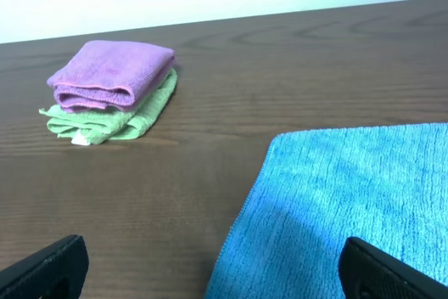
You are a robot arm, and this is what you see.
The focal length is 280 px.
How far is the lime-green cloth at (102, 126) from where the fingertips are (centimeters)?
=> 25.6cm.
How far ahead, along the approach direction, is the blue cloth at (377, 183) from the gripper fingers (centimeters)?
=> 14.6cm.
Which direction and how far sideways to align the fingertips with the blue cloth at (377, 183) (centimeters)?
=> Right 15.6cm.
